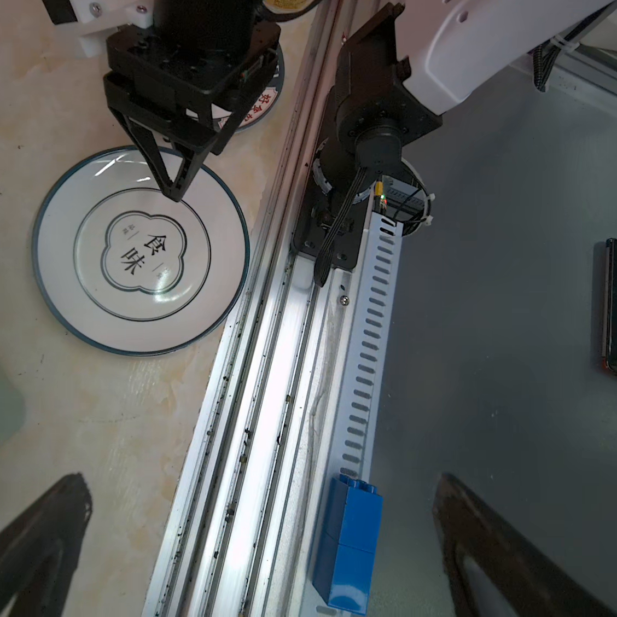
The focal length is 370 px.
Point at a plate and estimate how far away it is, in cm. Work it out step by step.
Location: (141, 262)
Edges: (35, 224), (243, 284)
Size in the image = √((243 - 35)² + (284 - 224)²) = 216 px
True size ≈ 18.0 cm
Depth = focal length × true size / size in the image = 370 × 18.0 / 216 = 30.8 cm
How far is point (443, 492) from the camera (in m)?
0.091
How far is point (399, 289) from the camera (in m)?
0.383
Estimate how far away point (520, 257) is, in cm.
42.8
